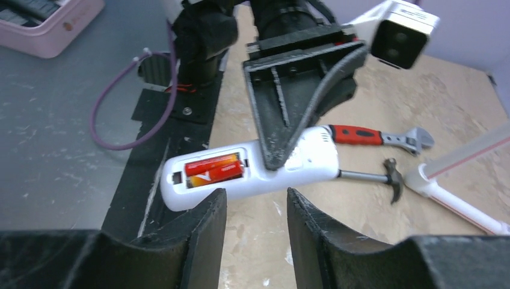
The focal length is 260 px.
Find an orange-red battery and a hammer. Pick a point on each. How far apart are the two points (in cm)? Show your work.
Orange-red battery: pixel (231, 171), depth: about 20.3 cm
Hammer: pixel (392, 179), depth: about 44.7 cm
Difference in the image plane: about 25.3 cm
Depth difference = 44.7 - 20.3 = 24.4 cm
Straight-line distance = sqrt(difference in the image plane^2 + depth difference^2) = sqrt(25.3^2 + 24.4^2) = 35.1 cm
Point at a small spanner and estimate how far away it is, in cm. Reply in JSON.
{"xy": [415, 141], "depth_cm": 50.8}
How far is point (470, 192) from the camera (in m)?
0.493
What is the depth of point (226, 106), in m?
0.461
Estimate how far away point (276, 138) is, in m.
0.197
